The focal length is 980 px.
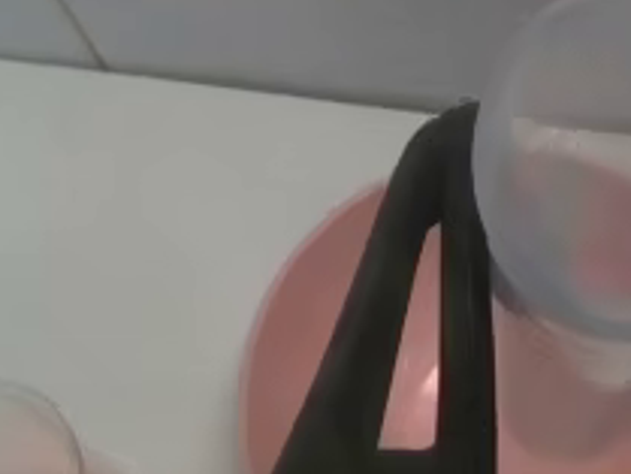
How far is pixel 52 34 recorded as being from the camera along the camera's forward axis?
44.8cm

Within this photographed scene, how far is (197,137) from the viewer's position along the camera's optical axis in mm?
432

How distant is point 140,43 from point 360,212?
168mm

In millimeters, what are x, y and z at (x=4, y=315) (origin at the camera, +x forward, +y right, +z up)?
(407, -115, -29)

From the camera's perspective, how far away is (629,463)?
0.311 metres

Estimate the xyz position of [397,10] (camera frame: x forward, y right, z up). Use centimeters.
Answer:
(36.2, 3.1, 8.4)

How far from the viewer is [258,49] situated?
41.2 centimetres

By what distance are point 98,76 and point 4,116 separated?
42 millimetres

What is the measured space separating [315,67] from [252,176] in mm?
52

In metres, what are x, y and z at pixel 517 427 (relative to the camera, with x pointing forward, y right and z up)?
(0.327, 0.068, -0.064)

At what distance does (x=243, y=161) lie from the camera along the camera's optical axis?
42.0cm

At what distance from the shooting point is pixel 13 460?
37.6 centimetres

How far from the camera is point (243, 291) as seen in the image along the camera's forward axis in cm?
39.0

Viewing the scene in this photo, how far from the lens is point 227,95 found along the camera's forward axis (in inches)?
17.30

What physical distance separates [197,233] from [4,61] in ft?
0.455

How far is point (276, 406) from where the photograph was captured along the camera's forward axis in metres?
0.292
